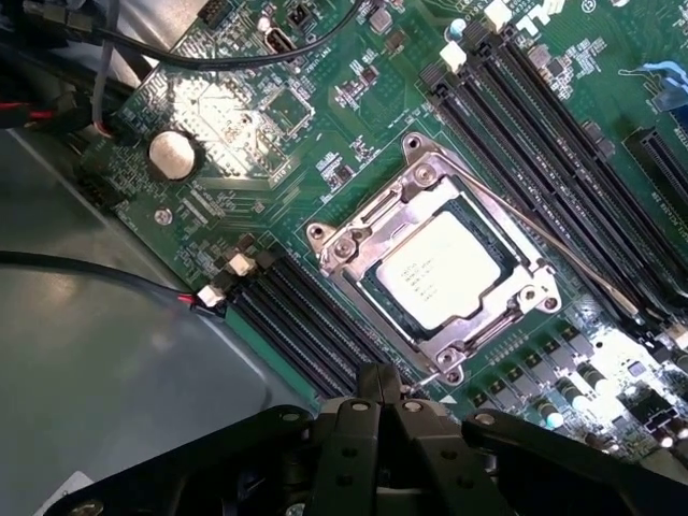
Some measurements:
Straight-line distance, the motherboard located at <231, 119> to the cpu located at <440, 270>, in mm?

I get 110mm.

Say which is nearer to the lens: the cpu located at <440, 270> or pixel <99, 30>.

The nearer one is pixel <99, 30>.

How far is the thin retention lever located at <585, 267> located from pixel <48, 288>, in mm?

About 238mm, straight-line.

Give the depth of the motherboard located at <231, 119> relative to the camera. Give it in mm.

Estimated at 179mm.

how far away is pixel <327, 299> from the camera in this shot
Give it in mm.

Roughly 193mm from the viewpoint.

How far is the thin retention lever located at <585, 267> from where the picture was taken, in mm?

Around 183mm.

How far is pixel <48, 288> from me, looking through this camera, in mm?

Looks like 188mm.

